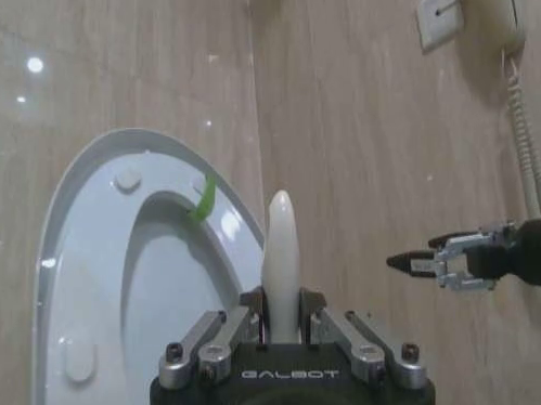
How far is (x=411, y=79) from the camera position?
83.0cm

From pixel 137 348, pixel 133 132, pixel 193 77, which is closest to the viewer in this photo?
pixel 137 348

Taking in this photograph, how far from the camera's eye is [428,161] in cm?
78.2

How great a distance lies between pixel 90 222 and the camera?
18.19 inches

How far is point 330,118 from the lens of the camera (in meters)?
0.998

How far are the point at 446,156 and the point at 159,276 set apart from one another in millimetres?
610

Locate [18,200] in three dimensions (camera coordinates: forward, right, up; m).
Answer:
(0.659, -0.478, 0.002)

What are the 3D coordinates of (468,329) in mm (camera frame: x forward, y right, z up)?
(696, 391, -188)

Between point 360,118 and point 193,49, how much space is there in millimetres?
509

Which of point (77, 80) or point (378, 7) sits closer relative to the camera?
point (77, 80)

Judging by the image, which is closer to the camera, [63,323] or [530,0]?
[63,323]

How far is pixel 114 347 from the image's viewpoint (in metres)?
0.401

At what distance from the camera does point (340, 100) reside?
3.200 ft

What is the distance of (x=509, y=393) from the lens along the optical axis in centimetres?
64.0

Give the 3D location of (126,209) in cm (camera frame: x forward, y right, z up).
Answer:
(50.2, -20.7, -0.7)

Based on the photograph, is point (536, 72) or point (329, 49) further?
point (329, 49)

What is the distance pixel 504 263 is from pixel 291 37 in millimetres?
925

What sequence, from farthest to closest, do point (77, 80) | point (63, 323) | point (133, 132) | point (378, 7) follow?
1. point (378, 7)
2. point (77, 80)
3. point (133, 132)
4. point (63, 323)

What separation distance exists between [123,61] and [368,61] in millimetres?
627

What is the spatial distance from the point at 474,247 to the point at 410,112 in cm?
53.0

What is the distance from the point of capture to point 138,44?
0.904 meters

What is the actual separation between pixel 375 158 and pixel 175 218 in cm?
52.4

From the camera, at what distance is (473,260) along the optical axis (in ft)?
1.144
